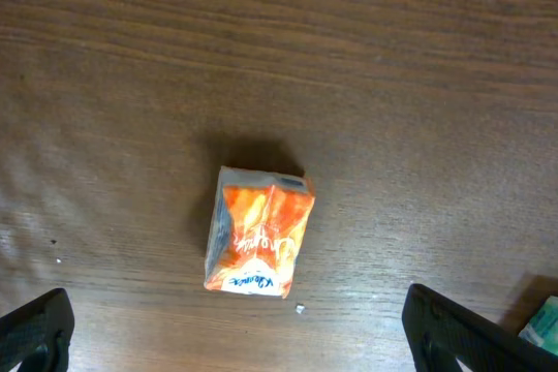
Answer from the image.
> From the camera's view, compared with the green packet at pixel x=546, y=332, is the orange packet at pixel x=264, y=206 right or left? Format: JSON
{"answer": "left"}
> If someone slid the orange packet at pixel x=264, y=206 over to the green packet at pixel x=546, y=332, would it travel up or down in the frame? Format: JSON
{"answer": "down"}
